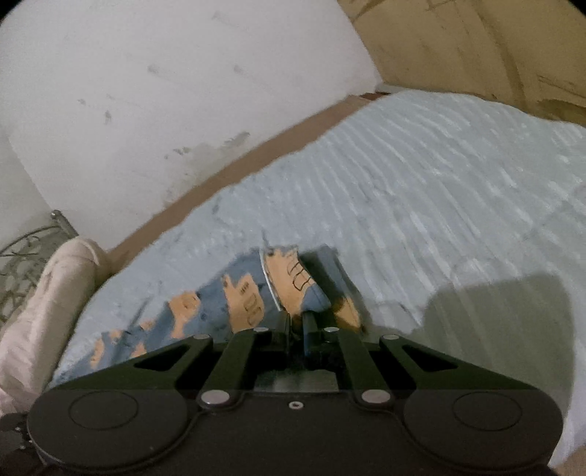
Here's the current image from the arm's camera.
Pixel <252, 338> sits 9.1 cm from the camera.
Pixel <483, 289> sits 13.7 cm from the camera.
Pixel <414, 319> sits 15.6 cm from the camera.
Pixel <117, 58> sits 98.3 cm from the camera.
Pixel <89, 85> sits 104.2 cm from the camera.
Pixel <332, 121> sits 92.0 cm from the camera.
